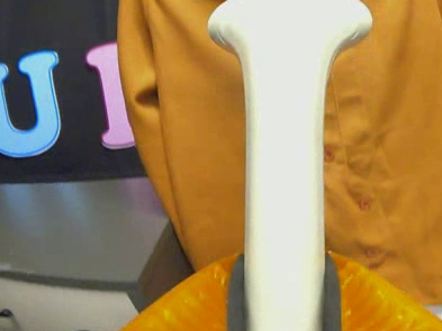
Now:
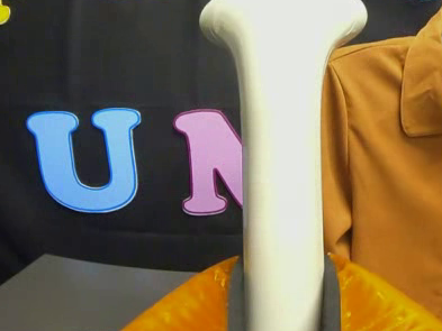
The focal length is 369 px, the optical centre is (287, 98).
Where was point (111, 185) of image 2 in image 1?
[39, 127]
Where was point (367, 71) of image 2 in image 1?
out of view
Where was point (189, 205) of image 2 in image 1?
[107, 139]
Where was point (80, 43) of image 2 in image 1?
[7, 2]
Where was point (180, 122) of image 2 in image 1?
[91, 57]
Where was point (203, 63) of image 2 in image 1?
[109, 2]
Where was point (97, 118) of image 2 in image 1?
[22, 64]
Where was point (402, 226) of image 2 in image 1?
[206, 81]
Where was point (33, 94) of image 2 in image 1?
out of view
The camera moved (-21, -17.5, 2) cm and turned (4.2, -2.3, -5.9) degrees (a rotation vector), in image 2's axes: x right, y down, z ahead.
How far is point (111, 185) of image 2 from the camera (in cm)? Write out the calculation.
In image 1: (39, 127)
Lens distortion: too large to triangulate
Depth by eye ≈ 86.4 cm
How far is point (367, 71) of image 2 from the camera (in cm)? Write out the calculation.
In image 1: out of view, so can't triangulate
Depth by eye ≈ 42.7 cm
